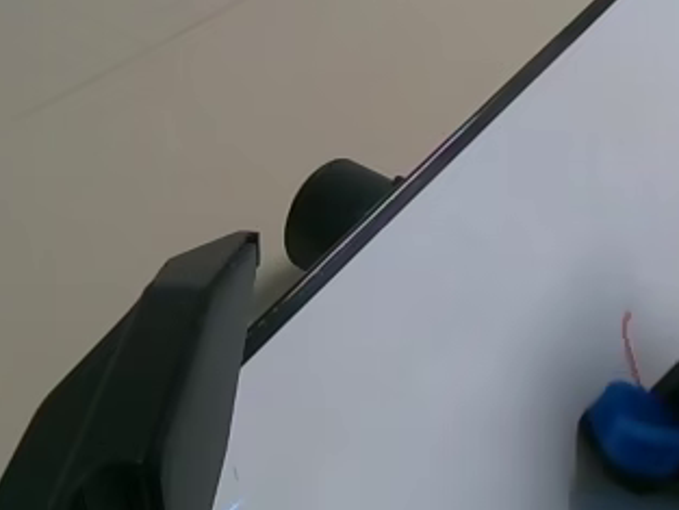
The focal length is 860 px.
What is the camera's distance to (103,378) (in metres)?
0.090

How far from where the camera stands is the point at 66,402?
8.7 cm

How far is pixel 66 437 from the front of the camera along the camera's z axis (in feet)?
0.272

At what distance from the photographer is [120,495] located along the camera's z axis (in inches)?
3.23

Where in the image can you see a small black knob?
(330, 198)

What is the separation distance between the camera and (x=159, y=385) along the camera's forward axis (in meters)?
0.088

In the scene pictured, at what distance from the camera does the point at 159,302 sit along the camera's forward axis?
3.96 inches
